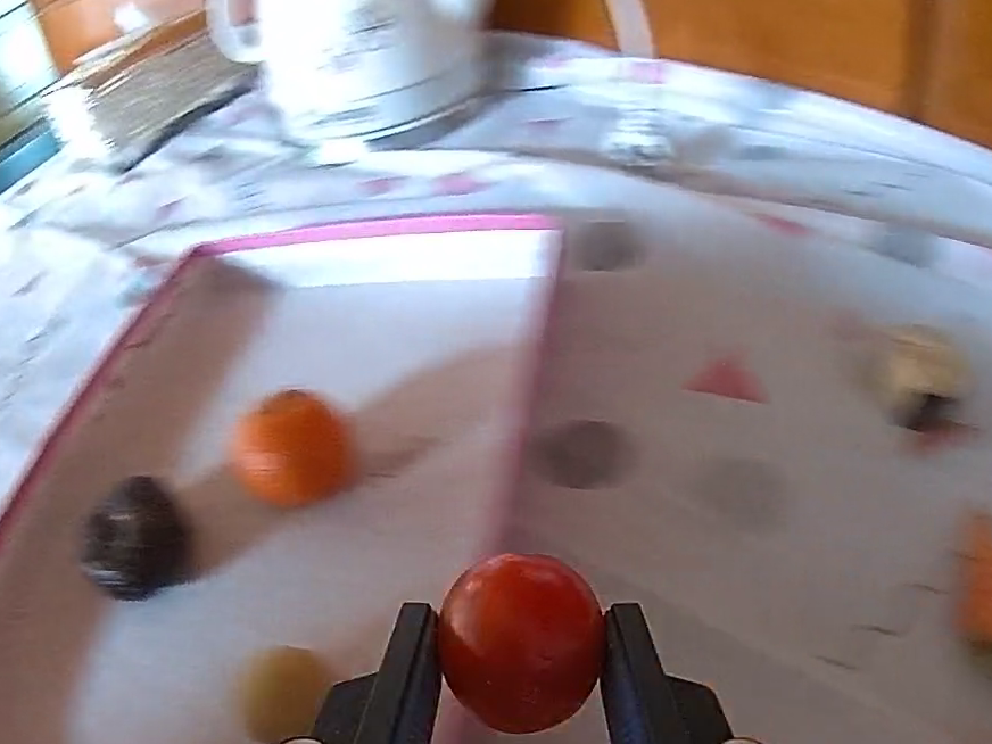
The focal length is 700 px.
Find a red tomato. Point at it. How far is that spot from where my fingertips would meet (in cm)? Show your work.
Where the fingertips would meet: pixel (523, 630), depth ≈ 12.9 cm
Red tomato: pixel (518, 626), depth ≈ 10.5 cm
Ahead = object depth - fingertip depth = 10.5 - 12.9 = -2.4 cm
Right of the fingertips ≈ -0.1 cm
Down from the fingertips ≈ -0.7 cm
Total distance = √(ahead² + right² + down²) = √((-2.4)² + (-0.1)² + (-0.7)²) = 2.5 cm
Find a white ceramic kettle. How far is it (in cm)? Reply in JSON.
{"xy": [365, 40], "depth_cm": 37.2}
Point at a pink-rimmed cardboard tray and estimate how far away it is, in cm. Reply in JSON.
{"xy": [50, 687], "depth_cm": 19.1}
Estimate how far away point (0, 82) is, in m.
2.772
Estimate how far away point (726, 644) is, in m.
0.187
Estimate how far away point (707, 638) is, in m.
0.189
